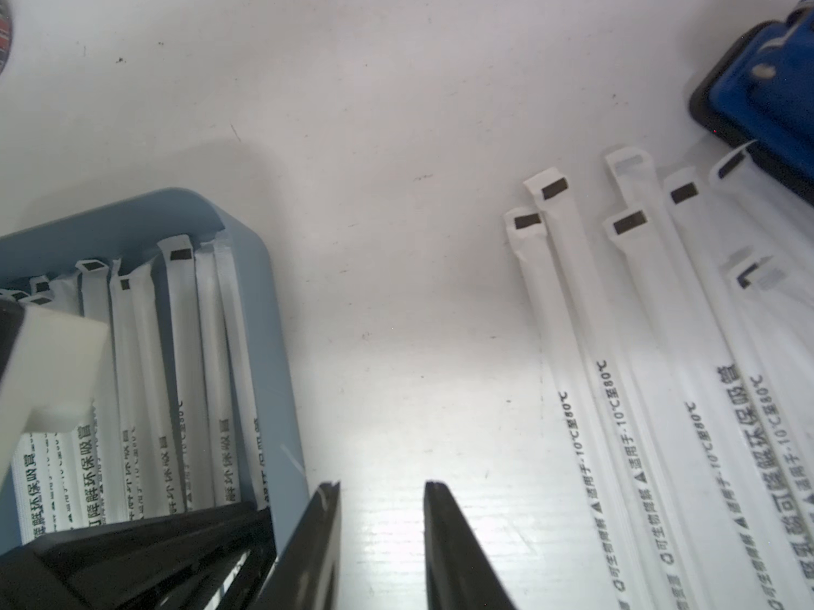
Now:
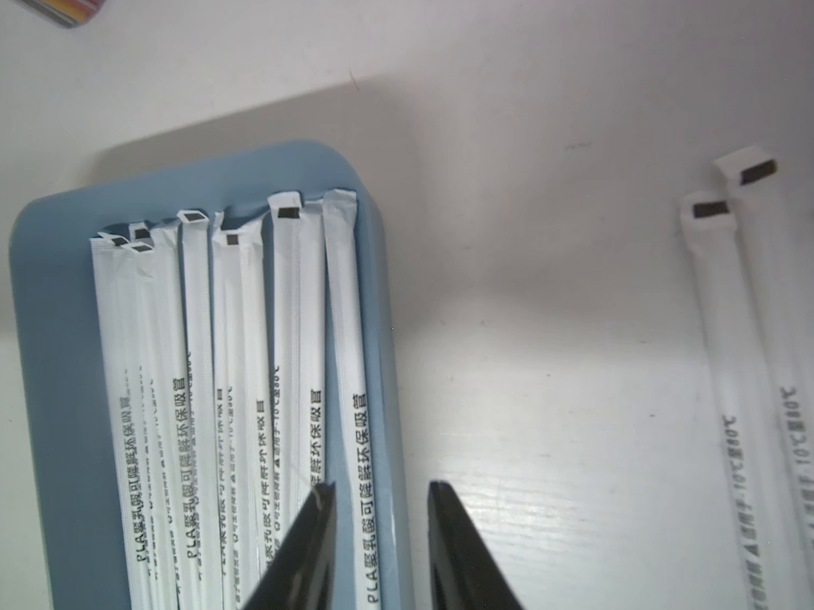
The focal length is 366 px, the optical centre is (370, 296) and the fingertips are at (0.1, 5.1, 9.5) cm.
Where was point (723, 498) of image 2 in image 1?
[571, 465]
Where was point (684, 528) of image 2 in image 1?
[545, 498]
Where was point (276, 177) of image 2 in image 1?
[166, 223]
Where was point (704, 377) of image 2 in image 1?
[543, 362]
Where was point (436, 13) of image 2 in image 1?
[299, 74]
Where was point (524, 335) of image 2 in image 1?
[398, 343]
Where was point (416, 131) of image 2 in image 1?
[290, 174]
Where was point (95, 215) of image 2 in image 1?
out of view
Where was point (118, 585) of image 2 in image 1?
out of view
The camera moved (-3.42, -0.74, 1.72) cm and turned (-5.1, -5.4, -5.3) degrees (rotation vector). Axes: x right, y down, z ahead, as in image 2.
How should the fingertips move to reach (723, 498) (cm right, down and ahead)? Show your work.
Match in image 1: (571, 465)
Lens distortion: small
With the camera's turn undone = (571, 465) rotated by (5.1, 5.4, 5.3) degrees = (594, 454)
Disparity in x = 594 - 723 = -129 px
Pixels from centre = 594 - 370 = 224 px
Depth = (focal length * move right - pixels from centre * move ahead) / disparity = (366 * (-3.42) - 224 * 1.72) / (-129) = (-1251.72 - 385.28) / (-129) = -1637 / (-129) = 12.7 cm
Right of the camera ≈ 12.3 cm
Down from the camera ≈ 6.6 cm
Offset = (right, down, depth) - fingertips = (12.3, 6.6, 12.7) - (0.1, 5.1, 9.5) = (12.2, 1.5, 3.2) cm
Would the fingertips close on that exact spot? no
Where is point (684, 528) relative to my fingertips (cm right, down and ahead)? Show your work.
Match in image 1: (545, 498)
Lens distortion: small
With the camera's turn undone = (545, 498) rotated by (5.1, 5.4, 5.3) degrees = (562, 482)
Disparity in x = 562 - 684 = -122 px
Pixels from centre = 562 - 370 = 192 px
Depth = (focal length * move right - pixels from centre * move ahead) / disparity = (366 * (-3.42) - 192 * 1.72) / (-122) = (-1251.72 - 330.24) / (-122) = -1581.96 / (-122) = 13.0 cm
Right of the camera ≈ 11.2 cm
Down from the camera ≈ 7.7 cm
Offset = (right, down, depth) - fingertips = (11.2, 7.7, 13.0) - (0.1, 5.1, 9.5) = (11.1, 2.6, 3.5) cm
Would the fingertips close on that exact spot? no
